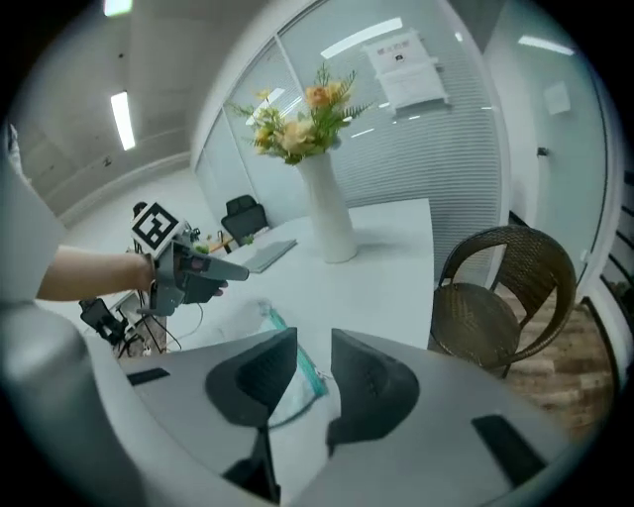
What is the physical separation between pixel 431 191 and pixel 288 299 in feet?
3.195

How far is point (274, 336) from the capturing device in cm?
9.2

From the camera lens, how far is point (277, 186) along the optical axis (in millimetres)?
1383

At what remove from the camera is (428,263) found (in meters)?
0.230

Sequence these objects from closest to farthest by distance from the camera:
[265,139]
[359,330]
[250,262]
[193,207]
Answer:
[359,330] < [265,139] < [250,262] < [193,207]

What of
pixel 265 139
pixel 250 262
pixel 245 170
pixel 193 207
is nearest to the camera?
pixel 265 139

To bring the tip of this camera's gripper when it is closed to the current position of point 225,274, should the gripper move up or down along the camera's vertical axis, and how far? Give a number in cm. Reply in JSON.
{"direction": "up", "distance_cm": 2.3}

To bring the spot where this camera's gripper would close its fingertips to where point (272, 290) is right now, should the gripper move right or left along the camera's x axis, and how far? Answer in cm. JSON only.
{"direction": "left", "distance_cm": 8.9}

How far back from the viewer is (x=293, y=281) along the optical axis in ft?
1.107

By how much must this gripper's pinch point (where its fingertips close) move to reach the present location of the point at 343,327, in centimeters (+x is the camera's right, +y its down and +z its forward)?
(4.5, 4.3, 8.2)

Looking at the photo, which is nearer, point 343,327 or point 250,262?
point 343,327

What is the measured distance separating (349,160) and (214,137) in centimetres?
199.9

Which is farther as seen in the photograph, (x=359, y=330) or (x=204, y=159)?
(x=204, y=159)

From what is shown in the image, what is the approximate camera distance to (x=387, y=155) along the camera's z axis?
752 millimetres

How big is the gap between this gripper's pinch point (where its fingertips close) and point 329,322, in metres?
0.110

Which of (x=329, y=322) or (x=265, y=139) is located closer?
(x=329, y=322)

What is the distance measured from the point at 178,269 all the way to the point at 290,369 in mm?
200

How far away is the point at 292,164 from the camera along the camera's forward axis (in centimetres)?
25.8

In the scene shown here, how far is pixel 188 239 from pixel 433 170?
3.564ft

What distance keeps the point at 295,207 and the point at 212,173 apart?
6.071 ft

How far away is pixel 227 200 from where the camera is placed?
211.5cm

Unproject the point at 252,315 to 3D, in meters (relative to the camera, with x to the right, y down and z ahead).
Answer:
(-0.123, 0.118, 0.272)

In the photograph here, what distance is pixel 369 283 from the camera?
9.75 inches

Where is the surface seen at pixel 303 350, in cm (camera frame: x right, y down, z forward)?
(-1.4, 12.2, 17.4)

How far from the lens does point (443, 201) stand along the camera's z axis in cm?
69.6

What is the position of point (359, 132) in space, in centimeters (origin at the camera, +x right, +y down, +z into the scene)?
(27.6, -77.0, 75.5)

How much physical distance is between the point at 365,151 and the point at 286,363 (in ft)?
3.556
